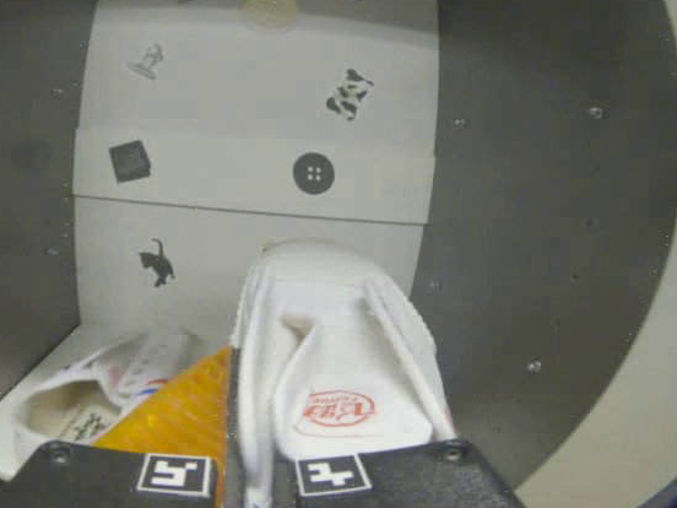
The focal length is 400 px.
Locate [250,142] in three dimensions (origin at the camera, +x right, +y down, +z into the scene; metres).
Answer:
(-0.077, -0.114, 0.342)

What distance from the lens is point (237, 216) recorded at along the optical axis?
35.9 cm

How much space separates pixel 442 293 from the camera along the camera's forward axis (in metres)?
0.36

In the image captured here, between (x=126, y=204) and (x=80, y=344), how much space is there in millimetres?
166

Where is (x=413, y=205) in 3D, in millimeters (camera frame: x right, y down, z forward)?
(75, -52, 390)

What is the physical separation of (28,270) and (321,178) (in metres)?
0.27

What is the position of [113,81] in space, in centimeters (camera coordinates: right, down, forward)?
(-20.3, -18.1, 29.6)

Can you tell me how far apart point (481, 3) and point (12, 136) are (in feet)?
1.28

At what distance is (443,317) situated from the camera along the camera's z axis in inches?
13.75

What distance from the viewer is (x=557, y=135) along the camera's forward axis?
211mm

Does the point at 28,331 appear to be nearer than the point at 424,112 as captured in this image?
Yes

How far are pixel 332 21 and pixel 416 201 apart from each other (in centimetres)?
21.7

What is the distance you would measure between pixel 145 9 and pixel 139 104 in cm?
11.5

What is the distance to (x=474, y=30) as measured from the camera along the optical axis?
28.1 cm

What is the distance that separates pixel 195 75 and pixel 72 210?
190 millimetres

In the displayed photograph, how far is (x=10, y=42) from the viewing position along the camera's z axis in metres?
0.16

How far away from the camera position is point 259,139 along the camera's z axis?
1.125ft

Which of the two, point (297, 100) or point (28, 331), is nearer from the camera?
point (28, 331)

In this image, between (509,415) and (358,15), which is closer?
(509,415)

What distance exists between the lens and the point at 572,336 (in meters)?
0.20

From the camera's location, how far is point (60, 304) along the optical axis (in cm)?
31.1
